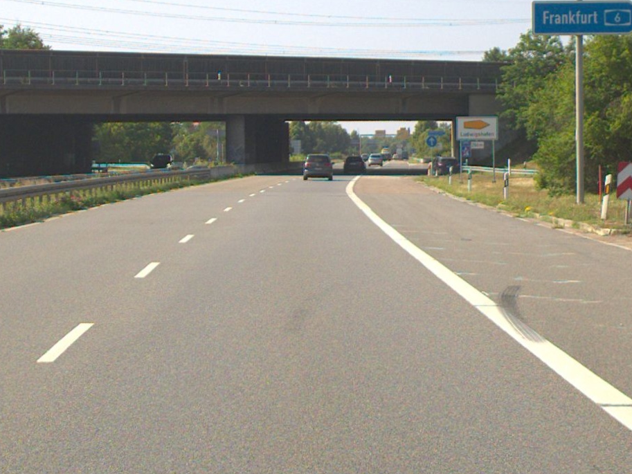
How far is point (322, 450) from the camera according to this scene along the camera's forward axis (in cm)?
1216

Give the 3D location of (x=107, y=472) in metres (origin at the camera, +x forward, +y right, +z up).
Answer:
(11.31, -0.99, -1.11)

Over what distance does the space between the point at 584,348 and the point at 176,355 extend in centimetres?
327

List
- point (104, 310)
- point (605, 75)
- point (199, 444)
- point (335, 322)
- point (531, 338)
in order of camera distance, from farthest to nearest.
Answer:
point (605, 75)
point (104, 310)
point (335, 322)
point (531, 338)
point (199, 444)

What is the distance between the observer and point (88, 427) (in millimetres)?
12972

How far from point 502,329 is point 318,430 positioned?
7687mm

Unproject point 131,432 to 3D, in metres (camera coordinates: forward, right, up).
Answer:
(12.83, -1.00, -1.05)

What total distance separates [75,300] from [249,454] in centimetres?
1188

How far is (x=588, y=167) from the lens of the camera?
77371 mm

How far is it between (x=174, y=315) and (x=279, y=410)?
792cm

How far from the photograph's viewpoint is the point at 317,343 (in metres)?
18.9

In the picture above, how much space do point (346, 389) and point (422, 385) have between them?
59 cm

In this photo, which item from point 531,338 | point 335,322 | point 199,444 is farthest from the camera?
point 335,322

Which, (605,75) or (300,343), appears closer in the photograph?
(300,343)

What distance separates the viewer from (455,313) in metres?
22.5

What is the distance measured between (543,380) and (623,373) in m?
0.89

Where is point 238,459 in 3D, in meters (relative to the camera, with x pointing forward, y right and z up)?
(11.80, -0.39, -1.10)

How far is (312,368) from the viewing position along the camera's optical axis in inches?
658

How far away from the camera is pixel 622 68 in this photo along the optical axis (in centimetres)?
7554

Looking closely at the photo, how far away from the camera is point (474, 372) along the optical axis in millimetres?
16502

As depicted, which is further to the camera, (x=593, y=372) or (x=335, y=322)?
(x=335, y=322)

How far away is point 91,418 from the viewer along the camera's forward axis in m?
13.5

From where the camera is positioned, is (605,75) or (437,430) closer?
(437,430)
